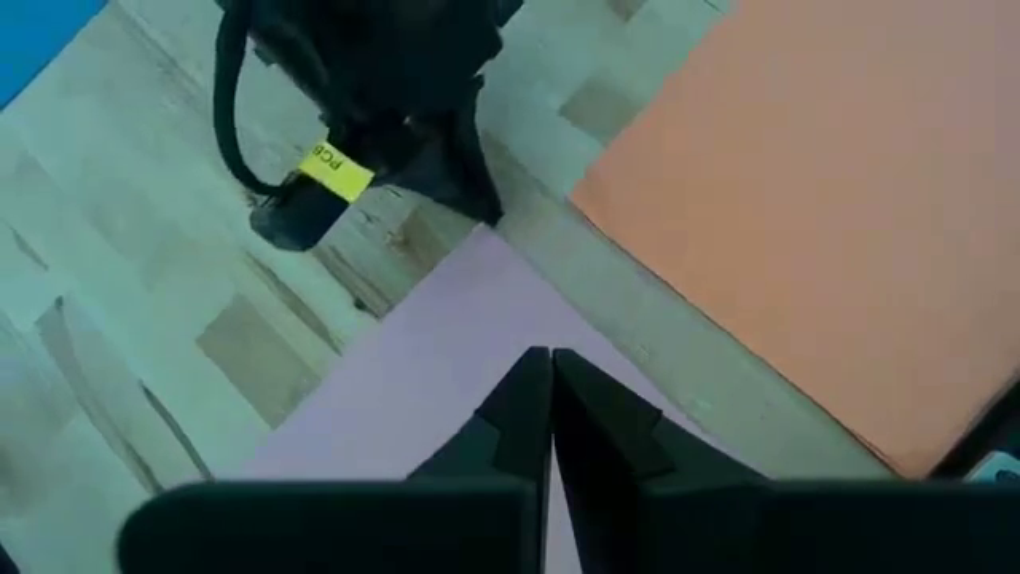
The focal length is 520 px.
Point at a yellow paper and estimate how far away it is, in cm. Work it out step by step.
Position in the image: (327, 166)
Edge pixels: (310, 154), (363, 189)
Size in pixels = sqrt((363 - 310)**2 + (189 - 154)**2) = 64 px
Real size ~ 2.6 cm
Depth = focal length * real size / size in pixels = 520 * 2.6 / 64 = 21.1 cm
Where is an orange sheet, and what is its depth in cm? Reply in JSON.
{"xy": [805, 185], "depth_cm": 27.6}
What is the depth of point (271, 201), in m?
0.21
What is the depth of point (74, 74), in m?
0.38
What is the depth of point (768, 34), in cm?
29.2
